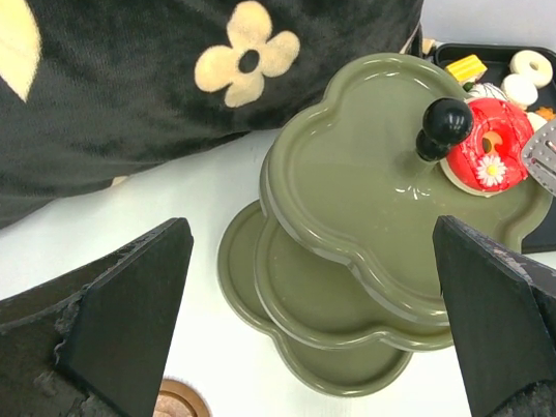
Coming at the red donut from the side opposite the gripper: is that from the right or left in the image?

right

If the image gets a direction arrow showing which way the knob must move to reach the gripper, does it point right or left?

left

